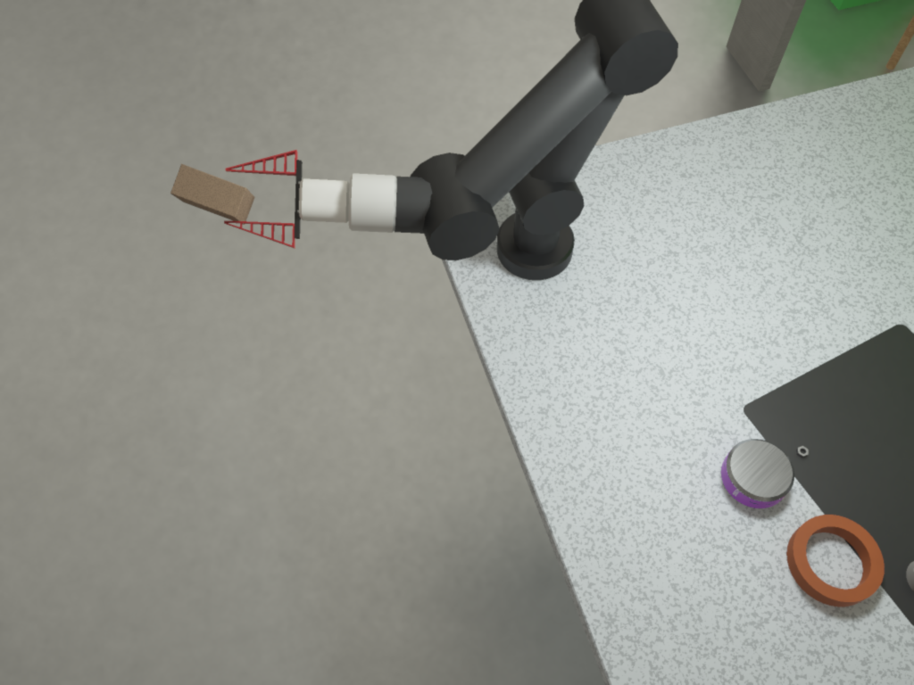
Of the spot at 526,227 and the spot at 357,195, the camera is farther from the spot at 526,227.
The camera's distance to the can seen at 757,474 comes out to 40.1 inches.
Judging by eye, the spot at 136,368 is 82.8 inches from the camera.
Checking the spot at 667,7 against the box seen at 212,193, the one with less depth is the box seen at 212,193.
Of the spot at 582,81 and the spot at 532,254, the camera is farther from the spot at 532,254.
The photo places the spot at 507,203 at a depth of 51.0 inches.
